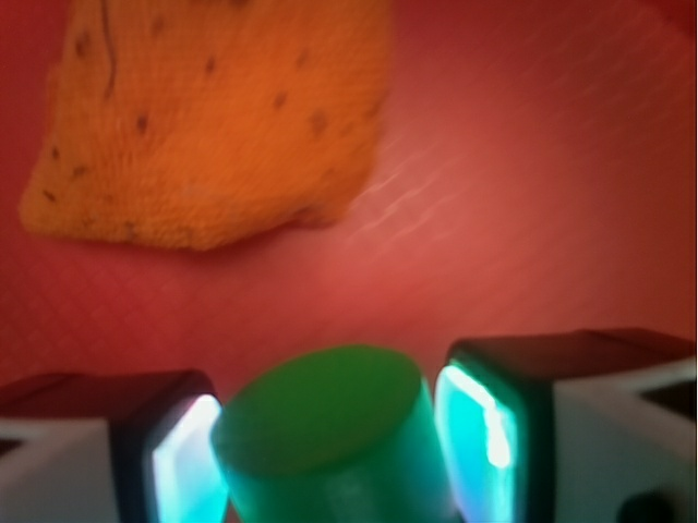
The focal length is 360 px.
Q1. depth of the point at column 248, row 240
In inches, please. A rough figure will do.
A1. 4 in

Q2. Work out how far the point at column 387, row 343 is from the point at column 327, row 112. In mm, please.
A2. 74 mm

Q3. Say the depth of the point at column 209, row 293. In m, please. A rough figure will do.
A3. 0.11 m

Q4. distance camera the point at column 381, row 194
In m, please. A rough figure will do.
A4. 0.11 m

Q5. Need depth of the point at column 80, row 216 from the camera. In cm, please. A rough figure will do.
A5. 8 cm

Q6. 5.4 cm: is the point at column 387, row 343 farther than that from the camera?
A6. Yes

